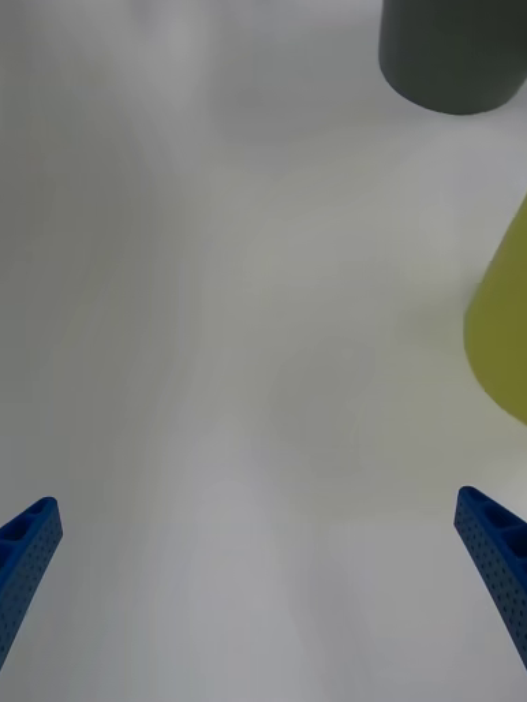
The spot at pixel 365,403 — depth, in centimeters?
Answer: 42.6
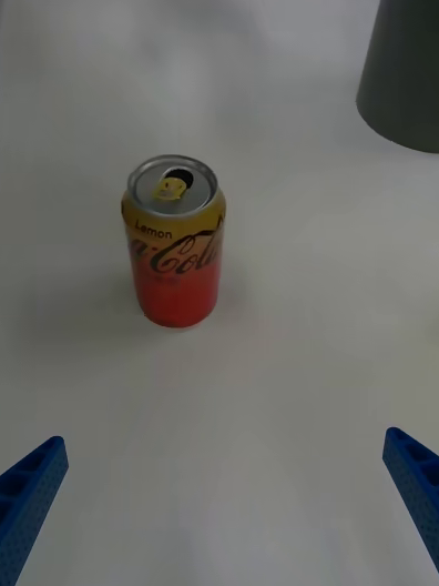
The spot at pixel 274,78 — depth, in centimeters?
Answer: 56.9
